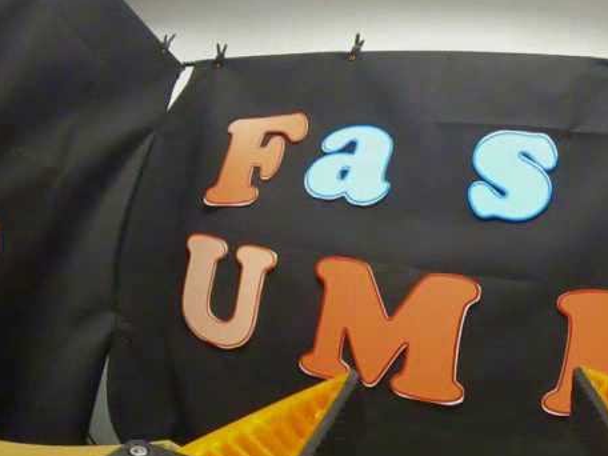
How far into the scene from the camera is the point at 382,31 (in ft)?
5.559

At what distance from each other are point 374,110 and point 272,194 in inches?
12.30

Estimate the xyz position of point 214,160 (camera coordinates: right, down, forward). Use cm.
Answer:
(-24.5, -19.4, 113.6)

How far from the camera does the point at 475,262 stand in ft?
2.430

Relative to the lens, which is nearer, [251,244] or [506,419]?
[506,419]

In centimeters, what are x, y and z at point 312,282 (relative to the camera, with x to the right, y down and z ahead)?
(1.5, 12.1, 88.9)

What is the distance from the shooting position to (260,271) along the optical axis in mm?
957

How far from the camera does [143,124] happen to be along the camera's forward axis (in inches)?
50.40

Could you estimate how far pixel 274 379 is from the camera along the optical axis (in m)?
0.881

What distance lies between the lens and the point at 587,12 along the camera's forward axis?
1.350 metres

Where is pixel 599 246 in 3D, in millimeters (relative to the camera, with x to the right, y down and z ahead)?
(510, 38, 642)

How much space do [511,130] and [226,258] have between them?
701mm

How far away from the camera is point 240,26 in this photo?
2014mm

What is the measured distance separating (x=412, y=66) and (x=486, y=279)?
58.4 cm

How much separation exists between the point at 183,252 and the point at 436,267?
0.644 meters

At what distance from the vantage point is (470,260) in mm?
745

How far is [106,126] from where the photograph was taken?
117.9 centimetres

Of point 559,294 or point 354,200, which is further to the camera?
point 354,200

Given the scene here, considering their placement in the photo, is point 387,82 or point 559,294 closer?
point 559,294

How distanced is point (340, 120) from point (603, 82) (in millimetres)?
596

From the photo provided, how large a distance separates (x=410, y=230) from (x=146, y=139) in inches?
35.57
